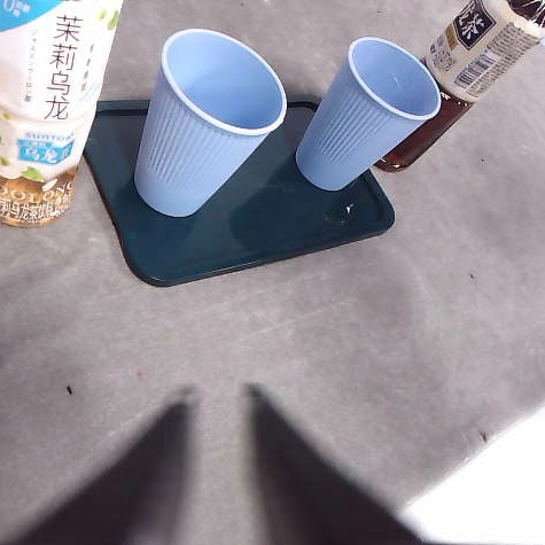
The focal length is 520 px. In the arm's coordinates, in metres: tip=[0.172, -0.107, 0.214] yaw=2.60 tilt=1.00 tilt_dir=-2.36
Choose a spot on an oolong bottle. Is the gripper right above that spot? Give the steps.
Oolong bottle: at (34, 104)
Spot straight below the gripper: (94, 530)
Error right in the image ≈ -0.068 m
Error up in the image ≈ 0.163 m
Image right, in the arm's axes = (cos(yaw), sin(yaw)) = (cos(2.60), sin(2.60)) = (-0.857, 0.516)
Image up, in the arm's axes = (-sin(yaw), cos(yaw)) = (-0.516, -0.857)
Move = error right × image right + error up × image up = -0.068 × (-0.857, 0.516) + 0.163 × (-0.516, -0.857) = (-0.026, -0.175) m
New position = tip + move = (0.172, -0.107) + (-0.026, -0.175) = (0.146, -0.282) m
Distance to move = √((-0.026)² + (-0.175)²) = 0.177 m
Lined up (within 0.02 m)? 0.177 ≥ 0.02, so no
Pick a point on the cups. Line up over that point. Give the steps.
Cups: at (208, 121)
Spot straight below the gripper: (94, 530)
Error right in the image ≈ 0.020 m
Error up in the image ≈ 0.193 m
Image right, in the arm's axes = (cos(yaw), sin(yaw)) = (cos(2.60), sin(2.60)) = (-0.857, 0.516)
Image up, in the arm's axes = (-sin(yaw), cos(yaw)) = (-0.516, -0.857)
Move = error right × image right + error up × image up = 0.020 × (-0.857, 0.516) + 0.193 × (-0.516, -0.857) = (-0.117, -0.155) m
New position = tip + move = (0.172, -0.107) + (-0.117, -0.155) = (0.055, -0.262) m
Distance to move = √((-0.117)² + (-0.155)²) = 0.194 m
Lined up before the move (within 0.02 m)? 0.194 ≥ 0.02, so no
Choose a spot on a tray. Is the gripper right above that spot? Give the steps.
Tray: at (270, 217)
Spot straight below the gripper: (94, 530)
Error right in the image ≈ 0.112 m
Error up in the image ≈ 0.237 m
Image right, in the arm's axes = (cos(yaw), sin(yaw)) = (cos(2.60), sin(2.60)) = (-0.857, 0.516)
Image up, in the arm's axes = (-sin(yaw), cos(yaw)) = (-0.516, -0.857)
Move = error right × image right + error up × image up = 0.112 × (-0.857, 0.516) + 0.237 × (-0.516, -0.857) = (-0.218, -0.145) m
New position = tip + move = (0.172, -0.107) + (-0.218, -0.145) = (-0.046, -0.252) m
Distance to move = √((-0.218)² + (-0.145)²) = 0.262 m
Lined up (within 0.02 m)? 0.262 ≥ 0.02, so no
